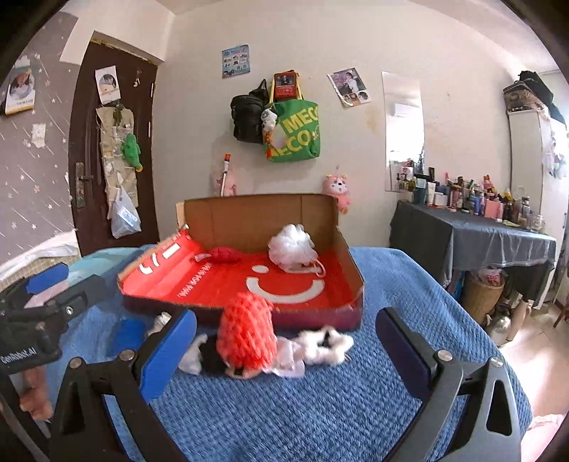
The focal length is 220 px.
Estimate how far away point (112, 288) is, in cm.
33.4
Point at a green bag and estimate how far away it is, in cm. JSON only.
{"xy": [293, 140], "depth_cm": 112.7}
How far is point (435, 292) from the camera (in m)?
0.311
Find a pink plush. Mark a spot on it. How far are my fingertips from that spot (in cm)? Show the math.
Where the fingertips would meet: pixel (287, 306), depth ≈ 12.9 cm
Pink plush: pixel (334, 186), depth ≈ 125.5 cm
Forward = object depth − fingertip depth = 125.5 − 12.9 = 112.6 cm
Right of the fingertips ≈ 29.7 cm
Down from the fingertips ≈ -39.8 cm
Total distance = √(forward² + right² + down²) = √(112.6² + 29.7² + (-39.8)²) = 123.1 cm
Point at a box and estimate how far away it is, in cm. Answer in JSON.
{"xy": [169, 281], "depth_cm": 35.7}
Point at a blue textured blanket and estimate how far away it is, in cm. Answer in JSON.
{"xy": [350, 411], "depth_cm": 14.8}
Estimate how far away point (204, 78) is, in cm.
115.5
